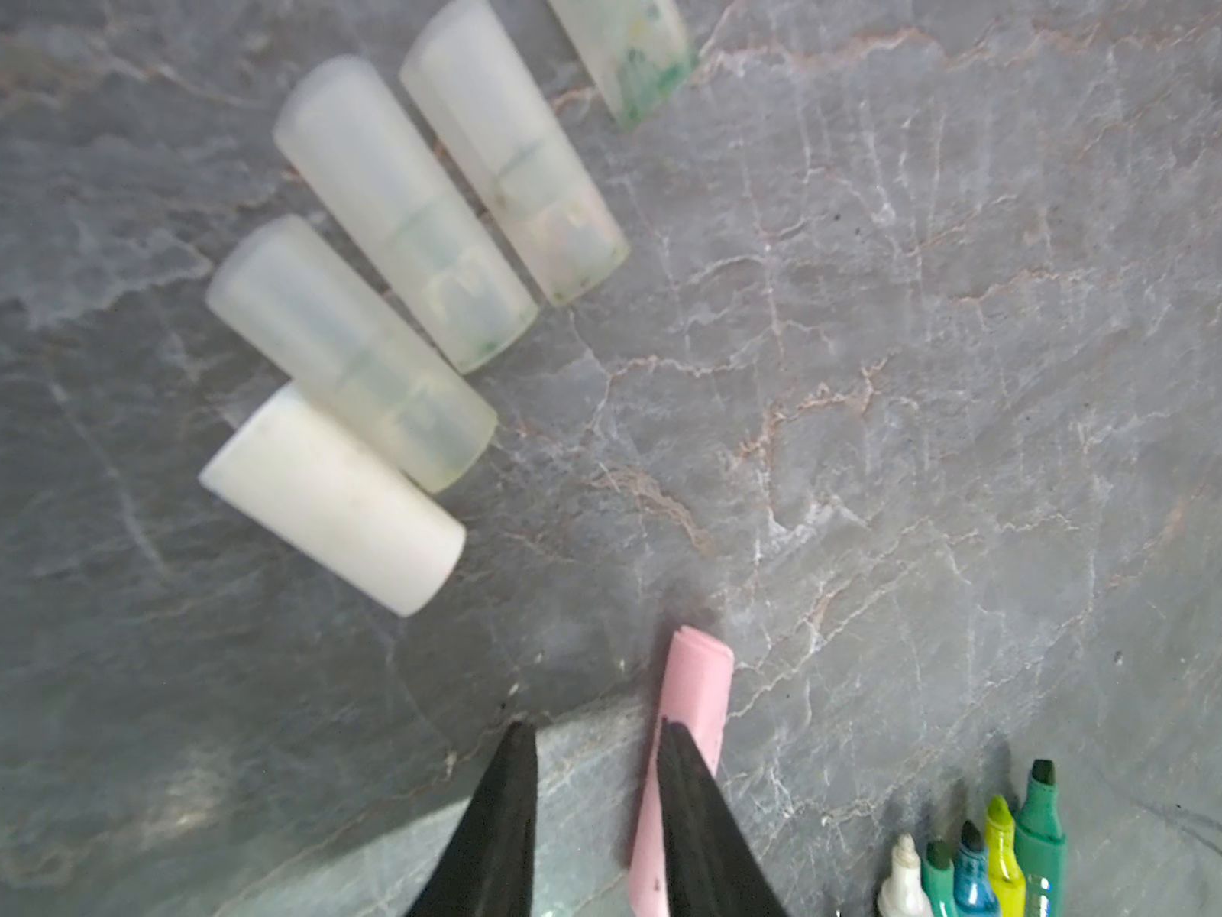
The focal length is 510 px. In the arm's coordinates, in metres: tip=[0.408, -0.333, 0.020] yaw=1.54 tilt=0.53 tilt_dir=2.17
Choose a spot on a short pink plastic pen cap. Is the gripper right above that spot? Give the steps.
Short pink plastic pen cap: at (695, 690)
Where the gripper would land: (572, 719)
Gap right in the picture ≈ 0.024 m
Gap up in the picture ≈ 0.004 m
Picture right, in the arm's axes = (cos(yaw), sin(yaw)) = (cos(1.54), sin(1.54)) = (0.031, 1.000)
Picture up, in the arm's axes = (-sin(yaw), cos(yaw)) = (-1.000, 0.031)
Move = gap right × picture right + gap up × picture up = 0.024 × (0.031, 1.000) + 0.004 × (-1.000, 0.031) = (-0.003, 0.024) m
Target = tip + move = (0.408, -0.333) + (-0.003, 0.024) = (0.405, -0.309) m
Length of the move = √((-0.003)² + 0.024²) = 0.024 m
Lined up (within 0.02 m)? 0.024 ≥ 0.02, so no
